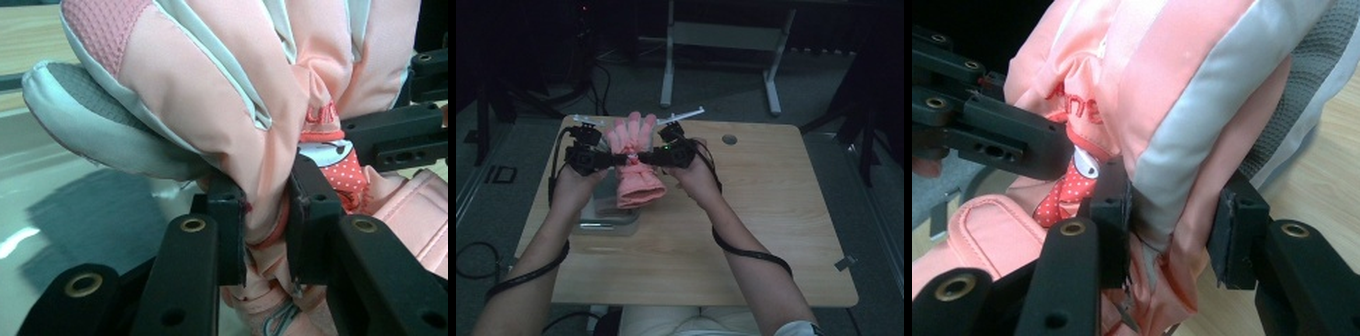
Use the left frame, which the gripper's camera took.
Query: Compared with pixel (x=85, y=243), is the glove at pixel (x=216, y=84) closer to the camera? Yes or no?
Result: Yes
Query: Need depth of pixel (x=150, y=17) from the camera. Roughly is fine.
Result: Around 3 inches
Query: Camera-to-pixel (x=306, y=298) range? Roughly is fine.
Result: Around 4 inches
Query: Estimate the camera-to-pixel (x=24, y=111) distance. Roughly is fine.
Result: Around 10 inches
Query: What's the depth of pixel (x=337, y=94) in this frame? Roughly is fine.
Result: Around 4 inches
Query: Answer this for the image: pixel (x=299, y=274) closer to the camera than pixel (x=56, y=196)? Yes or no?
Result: Yes
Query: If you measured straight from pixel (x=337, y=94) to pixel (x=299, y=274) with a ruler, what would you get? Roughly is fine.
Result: Around 2 inches
